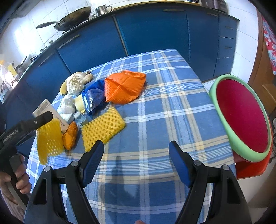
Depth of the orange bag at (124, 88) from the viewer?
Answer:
about 21.0 centimetres
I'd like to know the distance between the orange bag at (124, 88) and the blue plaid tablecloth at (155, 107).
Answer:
about 7.2 centimetres
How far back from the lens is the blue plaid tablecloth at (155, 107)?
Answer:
about 19.9 centimetres
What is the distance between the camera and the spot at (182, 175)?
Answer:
about 7.3 centimetres
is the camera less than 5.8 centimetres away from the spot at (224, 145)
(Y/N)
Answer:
N
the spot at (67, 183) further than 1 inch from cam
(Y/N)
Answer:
Y
